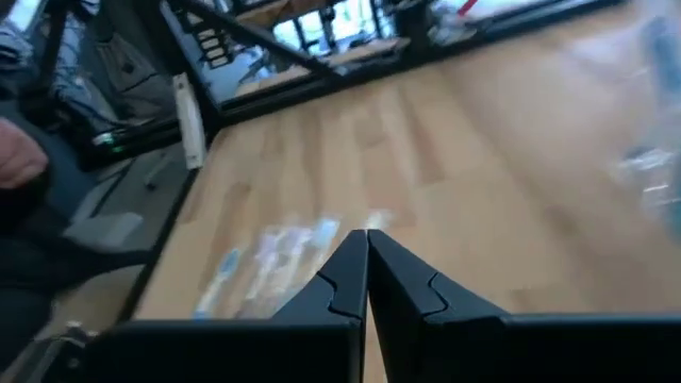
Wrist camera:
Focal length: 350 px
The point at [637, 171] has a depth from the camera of 27.2 centimetres.
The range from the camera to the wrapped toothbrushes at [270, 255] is 32.3 centimetres.
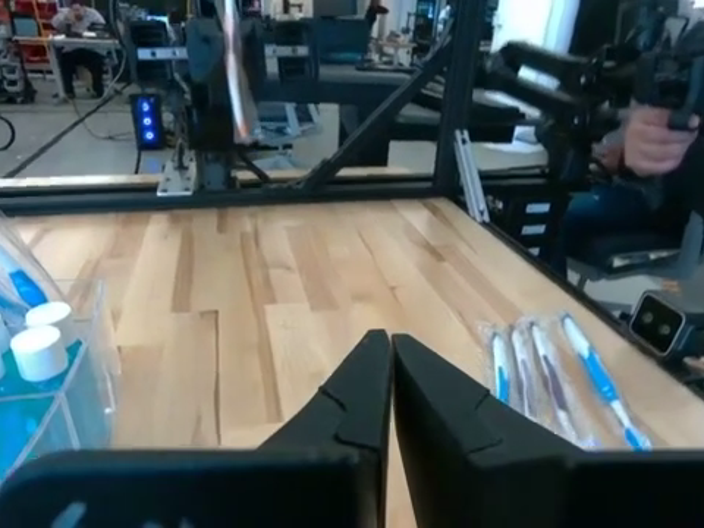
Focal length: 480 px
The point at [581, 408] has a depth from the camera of 36.3 centimetres.
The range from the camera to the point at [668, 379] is 40.3 centimetres.
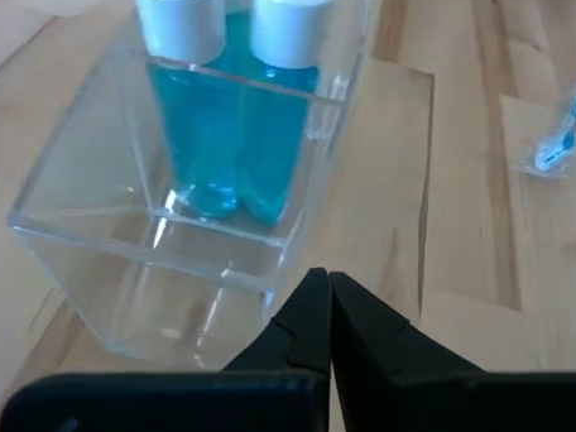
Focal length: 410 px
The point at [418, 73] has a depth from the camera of 23.5 centimetres.
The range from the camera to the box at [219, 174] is 14.9 centimetres.
